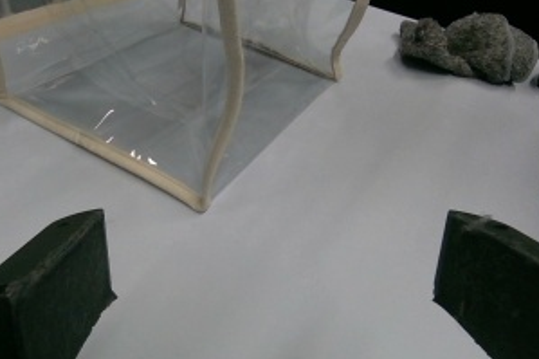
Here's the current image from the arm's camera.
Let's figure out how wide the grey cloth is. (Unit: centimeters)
roughly 7.6 cm
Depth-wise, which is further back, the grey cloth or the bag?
the grey cloth
